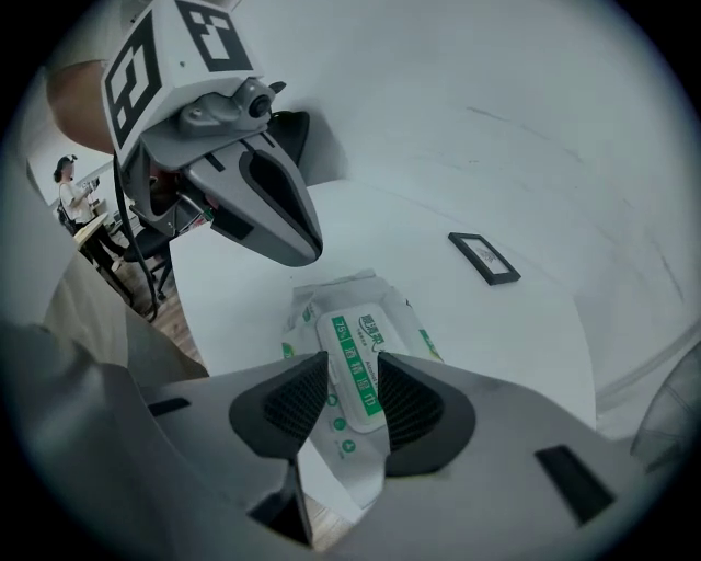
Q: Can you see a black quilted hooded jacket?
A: No.
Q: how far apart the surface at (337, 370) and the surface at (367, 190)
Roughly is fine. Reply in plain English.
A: Straight line: 559 millimetres.
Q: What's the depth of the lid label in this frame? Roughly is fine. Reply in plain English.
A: Around 131 millimetres.
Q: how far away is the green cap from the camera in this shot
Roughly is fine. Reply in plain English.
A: I can't tell, because I don't see any green cap.
